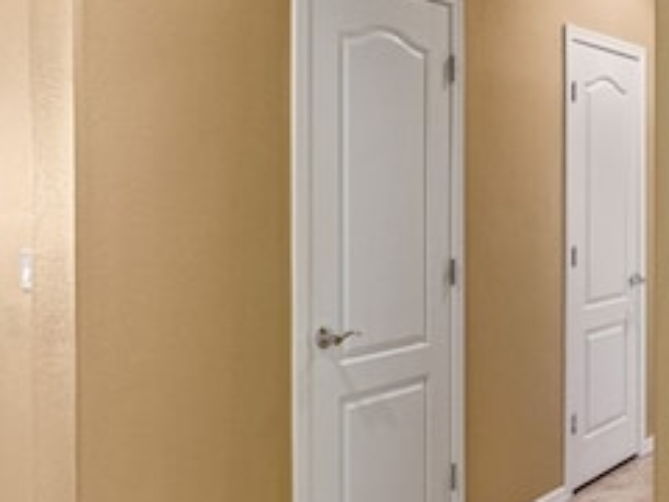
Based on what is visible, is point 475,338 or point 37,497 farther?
point 475,338

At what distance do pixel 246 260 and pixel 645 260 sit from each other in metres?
2.69

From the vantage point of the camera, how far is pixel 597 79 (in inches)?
157

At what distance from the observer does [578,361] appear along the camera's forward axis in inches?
154

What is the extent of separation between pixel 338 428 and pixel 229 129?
1021 mm

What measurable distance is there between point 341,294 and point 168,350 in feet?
2.16

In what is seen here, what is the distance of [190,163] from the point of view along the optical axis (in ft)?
7.57

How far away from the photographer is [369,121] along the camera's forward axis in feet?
9.20

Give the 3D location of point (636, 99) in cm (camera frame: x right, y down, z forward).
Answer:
(156, -79, 430)

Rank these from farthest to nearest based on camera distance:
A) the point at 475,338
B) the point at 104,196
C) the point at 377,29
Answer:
the point at 475,338
the point at 377,29
the point at 104,196

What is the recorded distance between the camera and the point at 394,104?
2.89 metres

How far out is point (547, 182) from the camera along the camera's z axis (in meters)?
3.68

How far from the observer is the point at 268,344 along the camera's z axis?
8.40ft

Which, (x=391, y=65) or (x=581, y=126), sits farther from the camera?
(x=581, y=126)

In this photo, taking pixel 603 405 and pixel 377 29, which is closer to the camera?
pixel 377 29

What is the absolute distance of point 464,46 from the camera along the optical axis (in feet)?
10.3

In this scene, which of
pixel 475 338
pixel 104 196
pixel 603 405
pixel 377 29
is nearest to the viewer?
pixel 104 196

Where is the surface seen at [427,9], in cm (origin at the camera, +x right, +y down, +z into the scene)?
(34, -86, 300)

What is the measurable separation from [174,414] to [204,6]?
3.55 ft

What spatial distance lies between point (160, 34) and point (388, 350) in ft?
4.28

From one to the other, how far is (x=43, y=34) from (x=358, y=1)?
104 cm

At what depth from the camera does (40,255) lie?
85.1 inches

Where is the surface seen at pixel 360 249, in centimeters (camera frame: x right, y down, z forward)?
(9, -1, 281)
